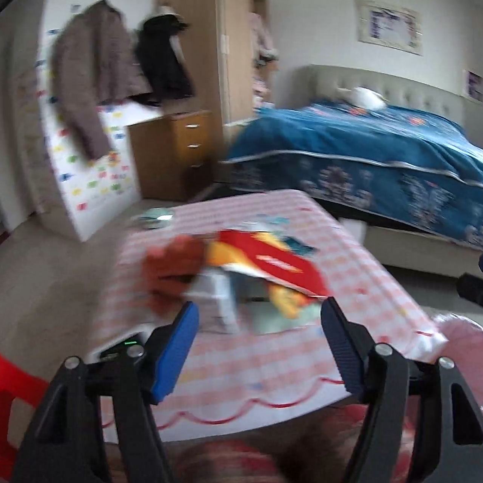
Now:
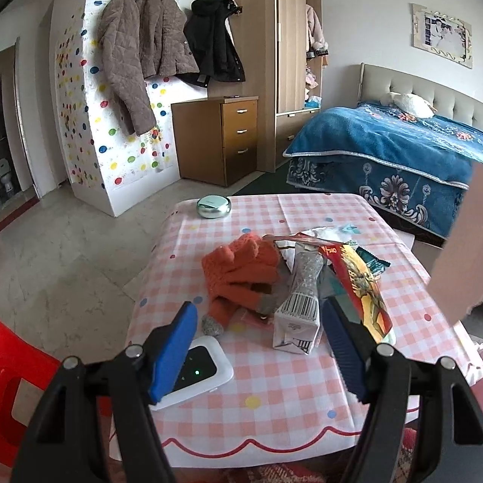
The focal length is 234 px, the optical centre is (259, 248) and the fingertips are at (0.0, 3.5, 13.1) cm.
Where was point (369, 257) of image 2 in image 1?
[295, 242]
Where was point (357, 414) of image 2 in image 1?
[286, 386]
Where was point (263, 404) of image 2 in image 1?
[193, 379]
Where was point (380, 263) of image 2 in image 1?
[307, 247]
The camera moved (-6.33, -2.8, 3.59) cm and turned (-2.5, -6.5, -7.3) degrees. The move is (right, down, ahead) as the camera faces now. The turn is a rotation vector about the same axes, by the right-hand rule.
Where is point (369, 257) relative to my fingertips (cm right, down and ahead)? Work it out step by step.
Same point in image 1: (295, 242)
Lens distortion: too large to triangulate
Depth by eye ≈ 29.5 cm
Right of the camera ≈ 15.1 cm
Down from the camera ≈ 1.2 cm
Offset = (right, down, depth) - fingertips = (15.1, 1.2, 29.5) - (0.0, 3.5, 13.1) = (15.1, -2.3, 16.4) cm
Is that point where the fingertips would close? no
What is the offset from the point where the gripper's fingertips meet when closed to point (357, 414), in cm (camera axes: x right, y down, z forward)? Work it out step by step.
Same point in image 1: (286, 386)
Lens distortion: too large to triangulate
Depth by eye ≈ 16.6 cm
Right of the camera ≈ 9.4 cm
Down from the camera ≈ 15.8 cm
Offset = (right, down, depth) - fingertips = (9.4, 15.8, 16.6) - (0.0, 3.5, 13.1) = (9.4, 12.3, 3.5) cm
Is that point where the fingertips would close? no
